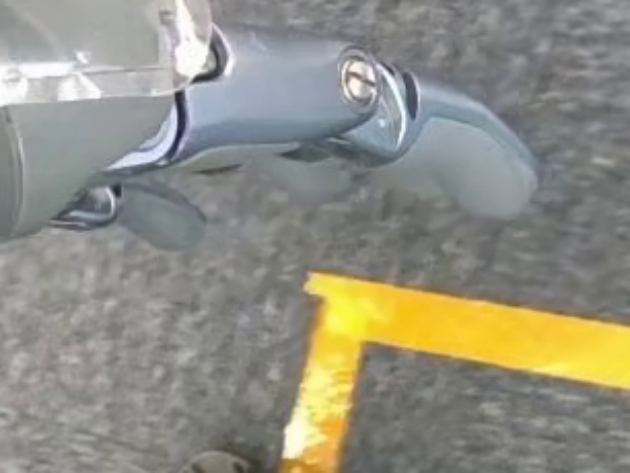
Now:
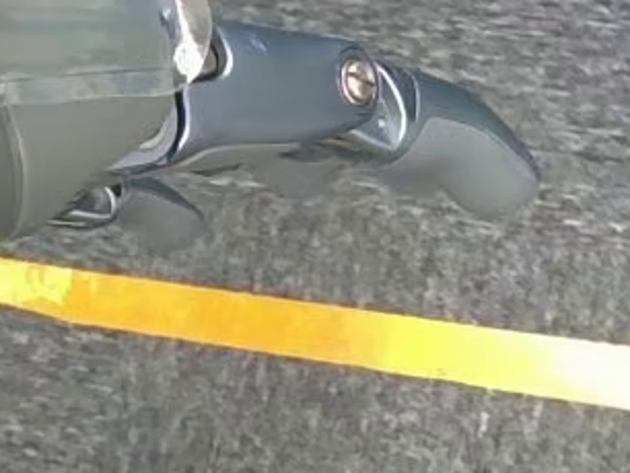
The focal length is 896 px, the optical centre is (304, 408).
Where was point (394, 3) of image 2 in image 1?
out of view
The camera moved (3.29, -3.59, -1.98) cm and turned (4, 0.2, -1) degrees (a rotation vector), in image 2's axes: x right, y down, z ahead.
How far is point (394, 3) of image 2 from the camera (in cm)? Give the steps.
In image 1: out of view, so can't triangulate
Estimated depth ≈ 56.3 cm
